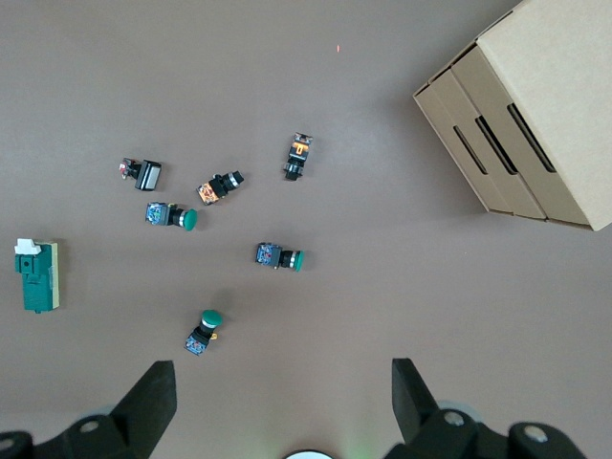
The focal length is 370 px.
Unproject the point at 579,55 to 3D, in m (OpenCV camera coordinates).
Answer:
(0.274, -0.177, 0.371)

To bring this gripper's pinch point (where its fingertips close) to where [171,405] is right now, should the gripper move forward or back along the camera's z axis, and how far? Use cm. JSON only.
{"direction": "back", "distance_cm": 1.8}

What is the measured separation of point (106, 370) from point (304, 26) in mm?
717

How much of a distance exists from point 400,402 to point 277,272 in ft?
1.762

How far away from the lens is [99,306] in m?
0.679

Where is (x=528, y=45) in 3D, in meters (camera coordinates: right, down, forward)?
(0.223, -0.188, 0.370)

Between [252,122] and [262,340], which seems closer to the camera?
[252,122]

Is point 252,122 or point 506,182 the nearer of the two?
point 506,182

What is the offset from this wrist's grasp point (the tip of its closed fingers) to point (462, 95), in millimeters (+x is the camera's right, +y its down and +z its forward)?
(206, -232, 303)

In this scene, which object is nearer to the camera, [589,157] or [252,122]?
[589,157]

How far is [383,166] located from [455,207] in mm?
146

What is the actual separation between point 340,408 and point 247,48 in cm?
67.0

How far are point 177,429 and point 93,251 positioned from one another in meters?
0.376

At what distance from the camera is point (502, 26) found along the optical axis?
0.369 meters

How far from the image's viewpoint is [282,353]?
687mm

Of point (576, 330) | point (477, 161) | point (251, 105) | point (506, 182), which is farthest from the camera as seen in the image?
point (576, 330)

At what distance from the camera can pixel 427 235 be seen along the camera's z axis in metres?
0.653

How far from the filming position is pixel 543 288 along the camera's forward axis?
663mm

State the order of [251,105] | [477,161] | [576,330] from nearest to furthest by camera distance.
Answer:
[477,161]
[251,105]
[576,330]

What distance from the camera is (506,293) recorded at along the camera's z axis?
0.665 m

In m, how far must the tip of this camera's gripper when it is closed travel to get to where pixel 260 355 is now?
0.557

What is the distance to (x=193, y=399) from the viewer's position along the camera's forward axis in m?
0.702

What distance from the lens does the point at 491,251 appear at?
65.5 centimetres

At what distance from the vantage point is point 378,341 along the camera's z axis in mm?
681

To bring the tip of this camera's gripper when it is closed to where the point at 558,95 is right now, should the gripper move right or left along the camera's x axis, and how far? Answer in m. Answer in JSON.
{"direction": "right", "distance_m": 0.268}

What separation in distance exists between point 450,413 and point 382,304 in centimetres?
58.0

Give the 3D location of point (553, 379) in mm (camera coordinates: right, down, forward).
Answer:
(459, 278, 687)
